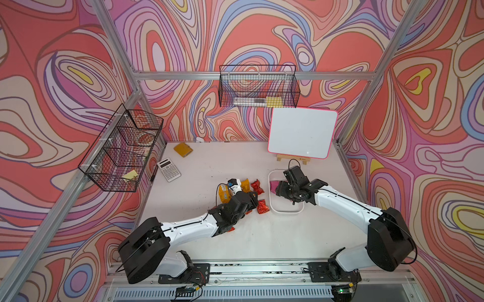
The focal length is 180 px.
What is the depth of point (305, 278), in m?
0.738
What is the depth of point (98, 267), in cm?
70.8
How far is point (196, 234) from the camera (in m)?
0.520
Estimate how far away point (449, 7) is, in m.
0.602
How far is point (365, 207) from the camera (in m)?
0.490
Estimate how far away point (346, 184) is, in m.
1.032
